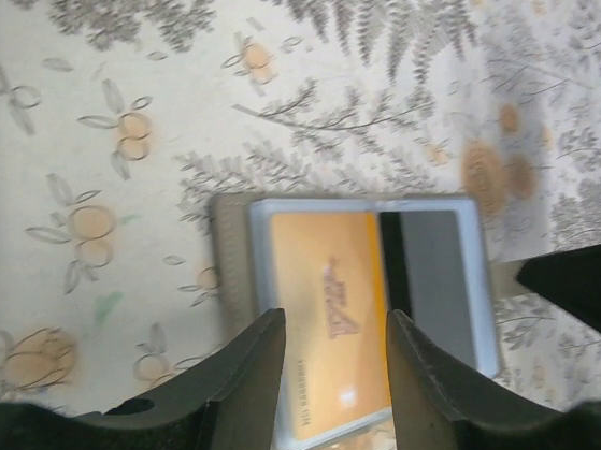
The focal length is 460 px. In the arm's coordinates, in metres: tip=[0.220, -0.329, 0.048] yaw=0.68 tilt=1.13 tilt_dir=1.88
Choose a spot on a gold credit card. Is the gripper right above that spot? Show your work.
Gold credit card: pixel (329, 279)
Where the gripper would land: (272, 320)
Offset right in the picture ≈ 0.019 m
Offset up in the picture ≈ 0.017 m
Picture right, in the arm's axes = (cos(yaw), sin(yaw)) = (cos(0.68), sin(0.68)) = (0.778, 0.629)
Picture up, in the arm's axes = (-sin(yaw), cos(yaw)) = (-0.629, 0.778)
Move = offset right · picture right + offset up · picture up = 0.019 · (0.778, 0.629) + 0.017 · (-0.629, 0.778) = (0.004, 0.025) m
New position = tip + move = (0.220, -0.329) + (0.004, 0.025) = (0.224, -0.304) m
Length of the move = √(0.004² + 0.025²) = 0.025 m
Lined up (within 0.02 m)? 0.025 ≥ 0.02, so no
